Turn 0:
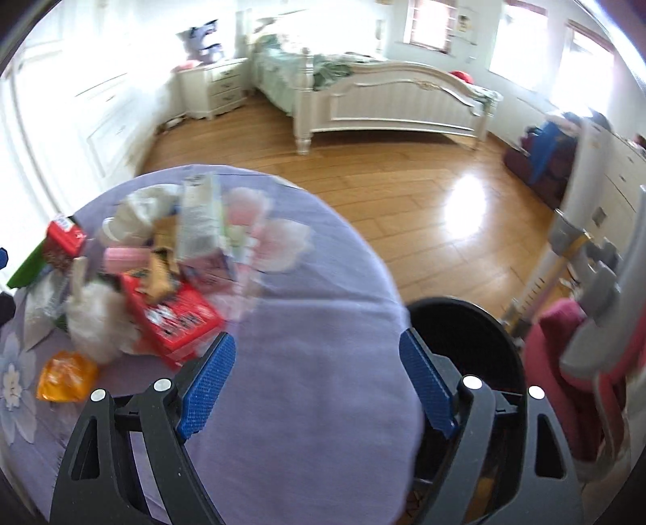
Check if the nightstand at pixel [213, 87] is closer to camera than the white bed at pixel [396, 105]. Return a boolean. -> False
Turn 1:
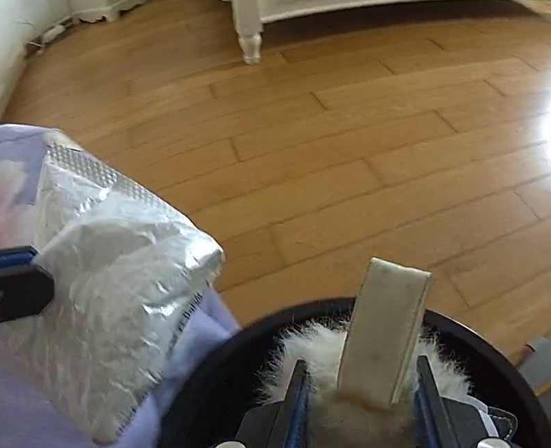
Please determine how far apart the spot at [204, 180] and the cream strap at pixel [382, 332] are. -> Roughly 1022 mm.
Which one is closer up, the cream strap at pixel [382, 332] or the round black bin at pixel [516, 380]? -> The cream strap, by the look of it.
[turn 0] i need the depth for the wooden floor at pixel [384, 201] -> About 1179 mm from the camera.
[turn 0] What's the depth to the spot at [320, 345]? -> Approximately 169 mm.
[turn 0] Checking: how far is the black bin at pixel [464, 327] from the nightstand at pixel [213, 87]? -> Close to 2602 mm.
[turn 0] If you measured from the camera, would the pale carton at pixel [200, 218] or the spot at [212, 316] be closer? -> I'd say the spot at [212, 316].
